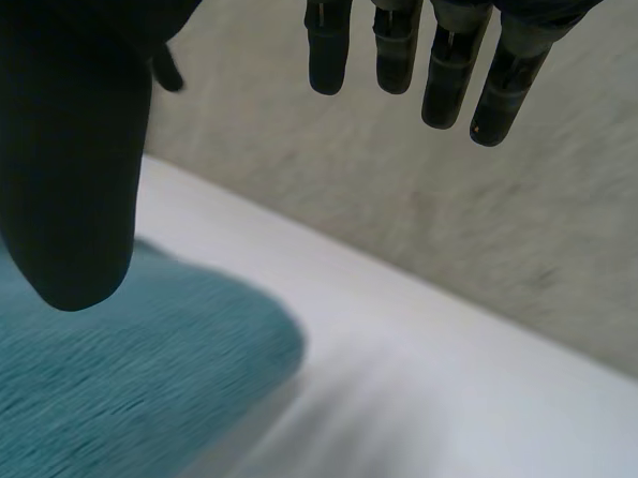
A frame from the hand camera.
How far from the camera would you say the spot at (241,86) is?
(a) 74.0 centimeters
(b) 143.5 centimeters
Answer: (a) 74.0 centimeters
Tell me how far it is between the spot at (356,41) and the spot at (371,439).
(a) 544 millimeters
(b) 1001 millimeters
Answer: (a) 544 millimeters
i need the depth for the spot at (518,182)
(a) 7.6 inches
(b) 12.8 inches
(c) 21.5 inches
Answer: (c) 21.5 inches
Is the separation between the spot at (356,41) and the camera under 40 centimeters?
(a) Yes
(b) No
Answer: (b) No
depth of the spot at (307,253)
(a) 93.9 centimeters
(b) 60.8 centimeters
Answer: (b) 60.8 centimeters
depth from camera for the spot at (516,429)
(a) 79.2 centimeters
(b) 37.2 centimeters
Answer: (b) 37.2 centimeters
